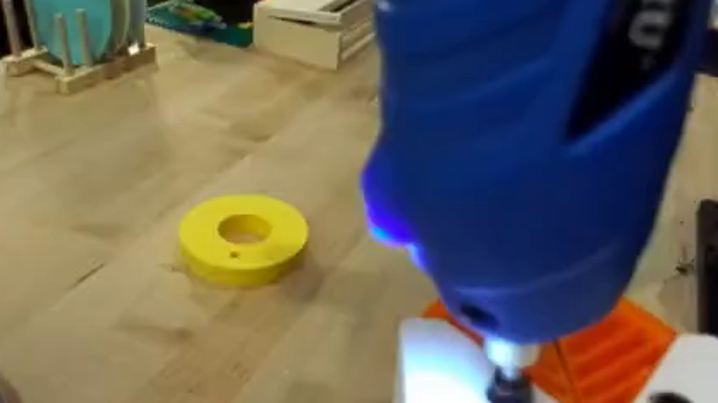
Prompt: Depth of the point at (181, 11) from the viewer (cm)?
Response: 81.2 centimetres

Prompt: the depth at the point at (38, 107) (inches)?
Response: 23.5 inches

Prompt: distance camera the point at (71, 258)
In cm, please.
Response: 42.1 centimetres

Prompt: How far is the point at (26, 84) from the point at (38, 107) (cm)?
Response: 5.6 centimetres

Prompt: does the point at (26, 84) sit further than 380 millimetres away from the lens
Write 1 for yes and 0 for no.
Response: 1

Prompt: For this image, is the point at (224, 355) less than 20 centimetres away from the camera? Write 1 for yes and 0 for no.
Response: 0

